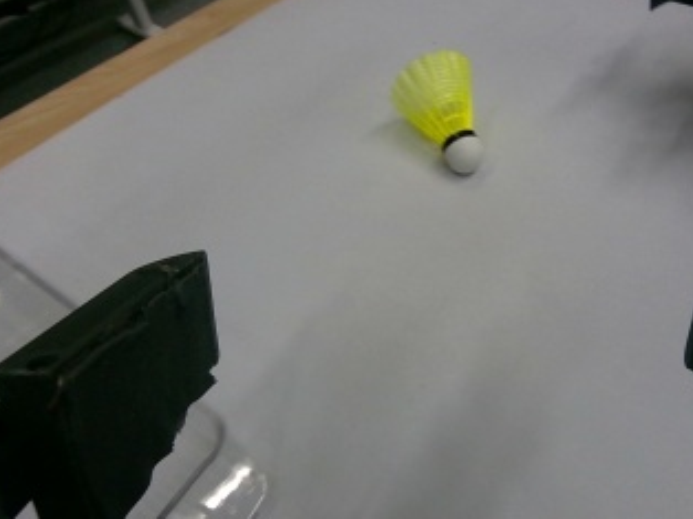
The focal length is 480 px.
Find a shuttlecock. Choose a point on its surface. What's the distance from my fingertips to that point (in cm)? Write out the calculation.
Where the fingertips would meet: pixel (447, 286), depth ≈ 11.4 cm
Shuttlecock: pixel (440, 93), depth ≈ 33.2 cm
Ahead = object depth − fingertip depth = 33.2 − 11.4 = 21.8 cm
Right of the fingertips ≈ 1.4 cm
Down from the fingertips ≈ -11.9 cm
Straight-line distance = √(ahead² + right² + down²) = √(21.8² + 1.4² + (-11.9)²) = 24.9 cm
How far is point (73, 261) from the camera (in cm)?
29.6
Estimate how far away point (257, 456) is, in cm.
22.6
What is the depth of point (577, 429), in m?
0.235
